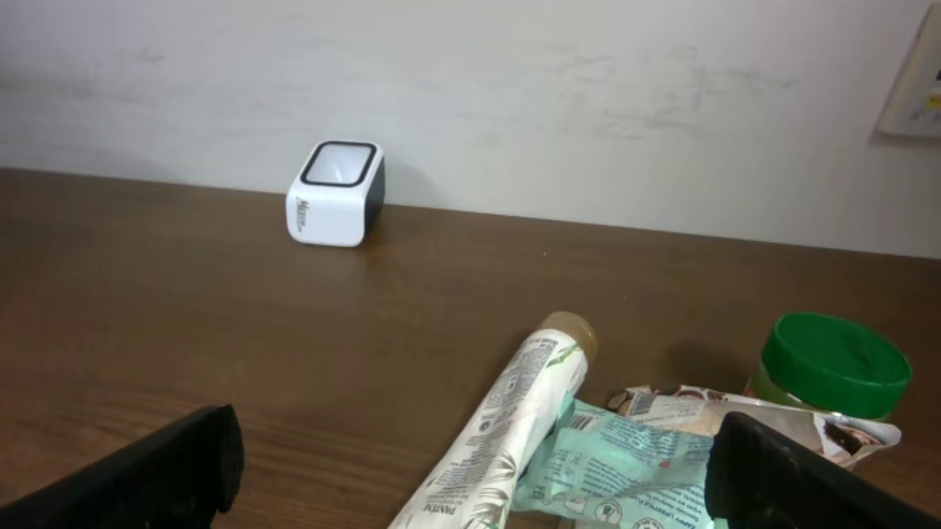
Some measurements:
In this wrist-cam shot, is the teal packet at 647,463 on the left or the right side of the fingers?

Right

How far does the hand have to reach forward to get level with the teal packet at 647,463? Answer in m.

0.089 metres

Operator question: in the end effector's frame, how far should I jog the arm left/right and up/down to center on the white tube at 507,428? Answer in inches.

0.9 inches right, 4.6 inches down

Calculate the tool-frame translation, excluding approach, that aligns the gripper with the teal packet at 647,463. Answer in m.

0.083 metres right, 0.104 metres down

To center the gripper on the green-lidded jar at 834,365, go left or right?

Right

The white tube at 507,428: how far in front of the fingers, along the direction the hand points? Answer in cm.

12.4 centimetres

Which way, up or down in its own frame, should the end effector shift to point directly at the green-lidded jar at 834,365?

Down

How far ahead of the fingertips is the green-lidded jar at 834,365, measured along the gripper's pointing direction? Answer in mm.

136 millimetres

